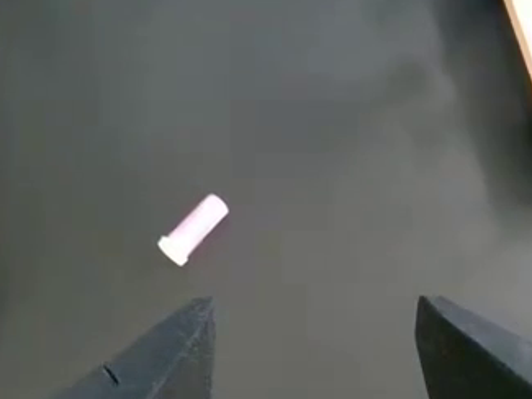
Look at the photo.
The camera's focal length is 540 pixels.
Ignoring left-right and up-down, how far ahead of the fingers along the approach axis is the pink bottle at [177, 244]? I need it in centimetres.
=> 31.8
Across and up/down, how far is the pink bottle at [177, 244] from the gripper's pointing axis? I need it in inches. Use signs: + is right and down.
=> -3.7, 4.3
